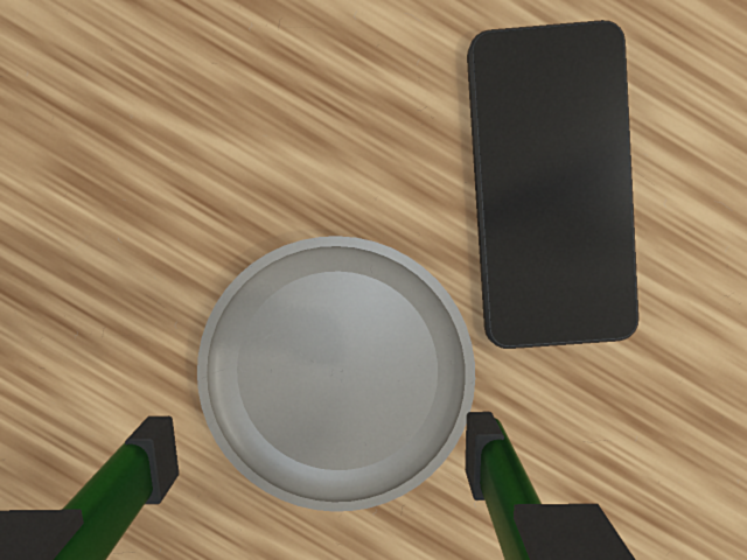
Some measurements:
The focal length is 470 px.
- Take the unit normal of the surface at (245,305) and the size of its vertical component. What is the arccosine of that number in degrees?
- 22 degrees
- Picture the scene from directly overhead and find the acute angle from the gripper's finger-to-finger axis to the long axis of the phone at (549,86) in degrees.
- 87 degrees
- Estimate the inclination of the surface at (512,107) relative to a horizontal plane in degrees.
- 0 degrees
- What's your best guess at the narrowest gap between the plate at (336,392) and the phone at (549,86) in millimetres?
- 10 millimeters
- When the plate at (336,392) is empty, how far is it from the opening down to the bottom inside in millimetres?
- 8 millimeters
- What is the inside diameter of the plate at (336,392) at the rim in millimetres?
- 127 millimeters
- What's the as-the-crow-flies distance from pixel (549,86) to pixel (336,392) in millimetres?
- 182 millimeters
